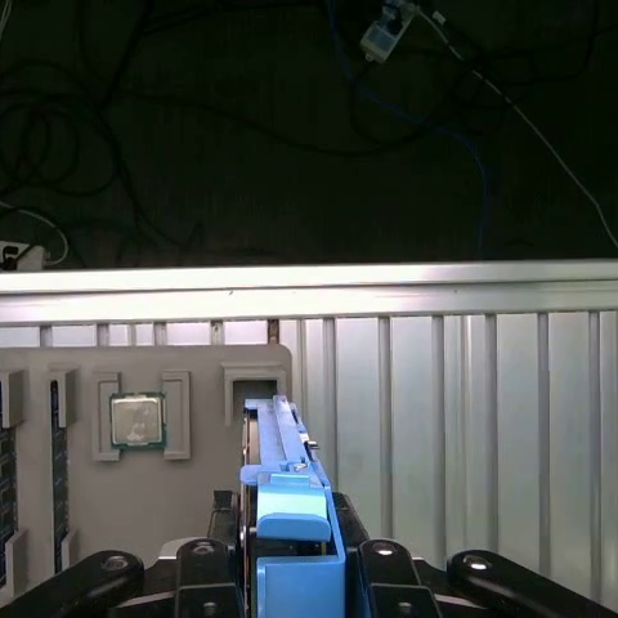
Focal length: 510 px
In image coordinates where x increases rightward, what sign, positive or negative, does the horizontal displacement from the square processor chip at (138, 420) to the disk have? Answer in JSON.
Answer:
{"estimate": "positive"}
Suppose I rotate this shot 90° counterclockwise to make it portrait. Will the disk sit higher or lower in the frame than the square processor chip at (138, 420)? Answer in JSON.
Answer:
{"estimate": "higher"}
